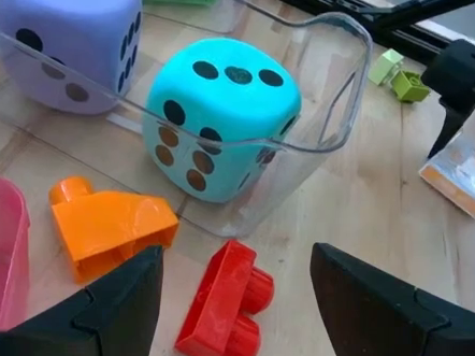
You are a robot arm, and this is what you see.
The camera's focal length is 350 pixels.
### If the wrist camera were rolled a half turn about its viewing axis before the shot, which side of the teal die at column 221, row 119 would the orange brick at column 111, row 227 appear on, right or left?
right

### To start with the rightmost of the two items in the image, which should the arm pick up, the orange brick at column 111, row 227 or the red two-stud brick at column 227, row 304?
the red two-stud brick

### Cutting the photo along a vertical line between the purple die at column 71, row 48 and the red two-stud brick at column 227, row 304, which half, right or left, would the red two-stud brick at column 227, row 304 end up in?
right

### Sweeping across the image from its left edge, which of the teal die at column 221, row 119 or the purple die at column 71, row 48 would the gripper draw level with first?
the purple die

